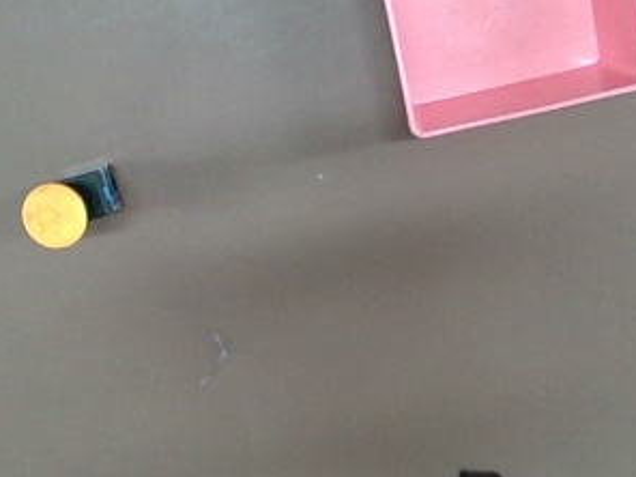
Operator: Estimate, in the real 3D scene, the distance from the pink-red box at (518, 18) to the point at (61, 276).
Robot: around 34.9 cm
Operator: What is the depth value of the pink-red box at (518, 18)?
Robot: around 52.8 cm
Operator: Roughly how far is the point at (542, 331) from the point at (31, 11) in the actual scene?
Robot: around 40.5 cm
Operator: I'd like the distance from the camera to the point at (61, 276).
Robot: around 56.7 cm
Operator: How much distance separates the camera from the point at (609, 222)?
Robot: around 56.9 cm
Operator: From the camera's point of view, which is nearer: the point at (574, 426) or the point at (310, 16)?
Robot: the point at (310, 16)
Operator: For this image, determine the depth of the point at (31, 11).
Robot: around 52.0 cm
